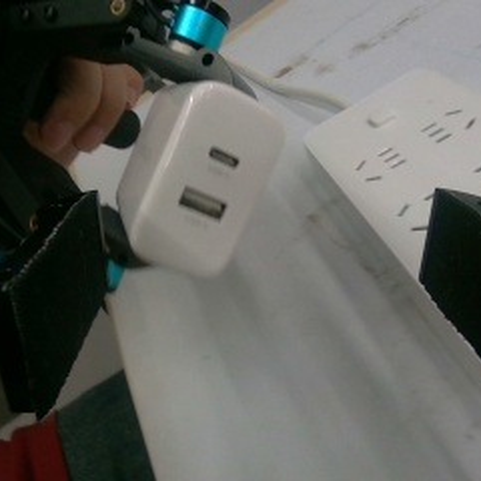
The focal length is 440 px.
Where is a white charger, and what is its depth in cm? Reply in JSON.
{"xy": [207, 145], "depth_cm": 12.3}
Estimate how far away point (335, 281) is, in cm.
22.8
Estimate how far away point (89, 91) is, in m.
0.189
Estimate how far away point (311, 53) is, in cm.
40.5
